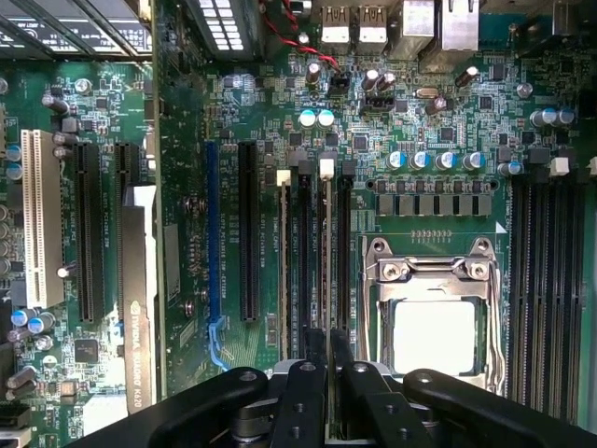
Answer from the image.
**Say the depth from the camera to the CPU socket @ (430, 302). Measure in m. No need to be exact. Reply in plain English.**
Looks like 0.19 meters.

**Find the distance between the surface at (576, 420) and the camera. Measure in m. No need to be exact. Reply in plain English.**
It's about 0.20 meters away.

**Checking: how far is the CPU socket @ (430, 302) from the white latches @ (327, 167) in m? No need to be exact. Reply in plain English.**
I get 0.09 meters.

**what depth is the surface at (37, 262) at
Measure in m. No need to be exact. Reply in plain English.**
Roughly 0.18 meters from the viewpoint.

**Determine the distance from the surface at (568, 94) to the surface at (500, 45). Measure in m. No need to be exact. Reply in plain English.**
About 0.05 meters, straight-line.

